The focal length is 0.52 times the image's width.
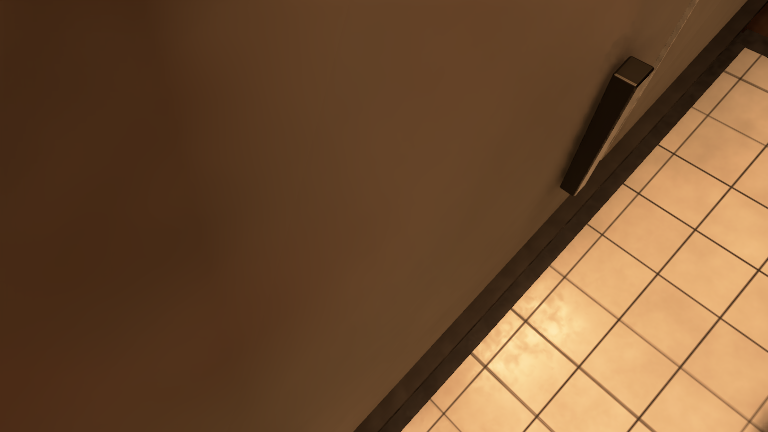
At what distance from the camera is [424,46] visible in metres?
0.106

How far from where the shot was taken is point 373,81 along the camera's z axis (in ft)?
0.327

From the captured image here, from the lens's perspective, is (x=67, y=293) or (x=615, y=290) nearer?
(x=67, y=293)

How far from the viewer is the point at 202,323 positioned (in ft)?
0.373

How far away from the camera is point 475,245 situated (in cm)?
32.5

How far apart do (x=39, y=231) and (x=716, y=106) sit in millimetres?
1448

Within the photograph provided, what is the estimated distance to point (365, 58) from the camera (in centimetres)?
9.2

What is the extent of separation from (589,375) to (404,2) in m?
1.063

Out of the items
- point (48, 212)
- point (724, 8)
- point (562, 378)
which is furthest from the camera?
point (562, 378)

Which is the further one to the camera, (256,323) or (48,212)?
(256,323)

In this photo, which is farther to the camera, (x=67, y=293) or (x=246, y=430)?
(x=246, y=430)

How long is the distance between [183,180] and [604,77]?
283mm

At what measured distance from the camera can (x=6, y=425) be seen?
8.5 cm

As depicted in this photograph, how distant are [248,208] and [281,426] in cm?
20.3

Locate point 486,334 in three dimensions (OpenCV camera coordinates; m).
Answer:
(0.255, 0.295, 1.021)

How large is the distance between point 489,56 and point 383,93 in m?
0.050

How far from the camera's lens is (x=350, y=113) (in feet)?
0.332

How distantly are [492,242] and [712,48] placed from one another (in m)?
1.176

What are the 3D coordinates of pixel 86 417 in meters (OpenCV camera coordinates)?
(-0.075, 0.051, 0.103)

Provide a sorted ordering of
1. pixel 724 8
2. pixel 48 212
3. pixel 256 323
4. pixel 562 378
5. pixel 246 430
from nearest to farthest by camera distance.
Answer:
pixel 48 212 < pixel 256 323 < pixel 246 430 < pixel 724 8 < pixel 562 378

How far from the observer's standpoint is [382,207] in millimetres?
151

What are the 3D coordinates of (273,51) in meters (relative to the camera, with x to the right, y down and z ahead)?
(-0.020, -0.029, 0.074)

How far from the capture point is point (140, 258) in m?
0.082
